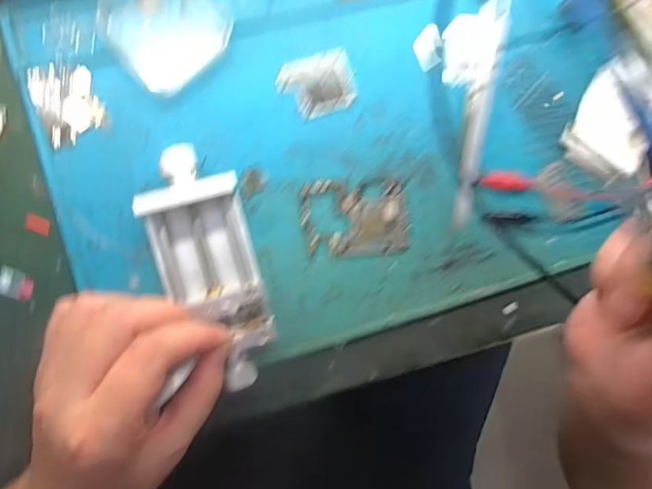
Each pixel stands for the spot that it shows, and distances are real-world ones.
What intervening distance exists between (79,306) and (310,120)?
177mm

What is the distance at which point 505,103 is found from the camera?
0.33 m

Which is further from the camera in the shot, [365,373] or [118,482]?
[365,373]

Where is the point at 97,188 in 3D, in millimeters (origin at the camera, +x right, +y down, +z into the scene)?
(-140, -34, 274)

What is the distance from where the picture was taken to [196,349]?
0.22 metres

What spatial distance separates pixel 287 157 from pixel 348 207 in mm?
51

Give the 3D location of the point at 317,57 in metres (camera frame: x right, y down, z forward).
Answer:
(-0.006, -0.119, 0.296)

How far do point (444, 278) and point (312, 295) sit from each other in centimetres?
9.0

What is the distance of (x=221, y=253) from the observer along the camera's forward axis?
278 mm

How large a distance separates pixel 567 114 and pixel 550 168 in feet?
0.14

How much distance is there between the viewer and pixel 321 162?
0.30 m

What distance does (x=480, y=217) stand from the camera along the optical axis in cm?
31.9

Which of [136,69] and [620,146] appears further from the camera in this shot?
[620,146]

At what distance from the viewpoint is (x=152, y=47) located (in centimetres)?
27.8

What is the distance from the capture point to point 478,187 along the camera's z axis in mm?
319

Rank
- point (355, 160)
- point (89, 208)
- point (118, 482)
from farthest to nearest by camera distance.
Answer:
point (355, 160), point (89, 208), point (118, 482)

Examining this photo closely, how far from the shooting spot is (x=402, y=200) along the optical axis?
1.009 feet

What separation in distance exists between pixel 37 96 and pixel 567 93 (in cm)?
34.8

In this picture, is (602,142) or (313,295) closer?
(313,295)

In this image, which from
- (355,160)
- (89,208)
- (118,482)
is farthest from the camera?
(355,160)

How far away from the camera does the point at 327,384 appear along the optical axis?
0.986ft

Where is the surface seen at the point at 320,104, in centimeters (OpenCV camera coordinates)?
(-0.4, -9.1, 30.1)

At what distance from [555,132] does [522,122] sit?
0.03m
